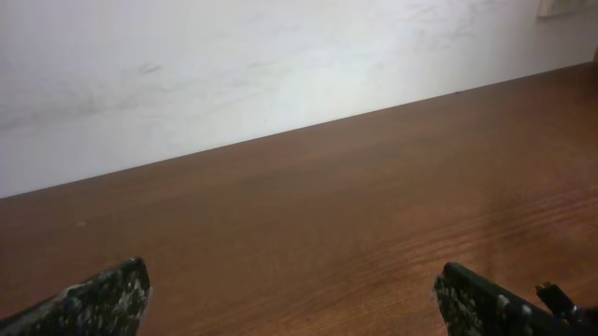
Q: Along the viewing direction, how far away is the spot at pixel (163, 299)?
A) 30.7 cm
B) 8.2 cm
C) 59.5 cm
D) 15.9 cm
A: A
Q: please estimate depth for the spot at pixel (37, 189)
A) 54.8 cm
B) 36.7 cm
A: A
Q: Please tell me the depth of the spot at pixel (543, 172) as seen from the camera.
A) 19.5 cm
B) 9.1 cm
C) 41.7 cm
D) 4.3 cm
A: C
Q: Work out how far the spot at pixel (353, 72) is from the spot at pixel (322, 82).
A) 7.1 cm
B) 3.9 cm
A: A
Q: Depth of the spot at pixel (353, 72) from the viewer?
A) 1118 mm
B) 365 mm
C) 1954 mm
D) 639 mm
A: D
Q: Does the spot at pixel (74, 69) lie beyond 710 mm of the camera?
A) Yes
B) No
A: B
